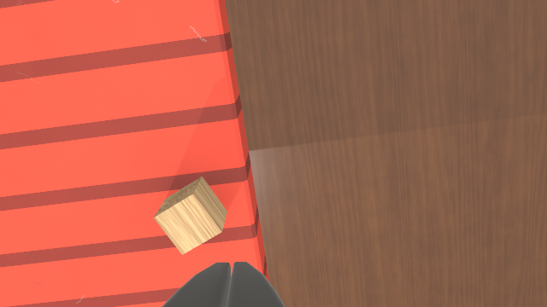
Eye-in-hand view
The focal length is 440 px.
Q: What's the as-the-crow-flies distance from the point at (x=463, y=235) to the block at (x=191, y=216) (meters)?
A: 1.155 m
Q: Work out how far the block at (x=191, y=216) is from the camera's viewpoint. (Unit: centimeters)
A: 20.9 cm
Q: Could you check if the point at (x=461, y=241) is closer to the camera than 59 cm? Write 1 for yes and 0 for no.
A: 0
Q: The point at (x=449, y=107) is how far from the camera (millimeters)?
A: 1099 mm
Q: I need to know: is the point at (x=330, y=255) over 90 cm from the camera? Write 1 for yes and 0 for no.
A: 1
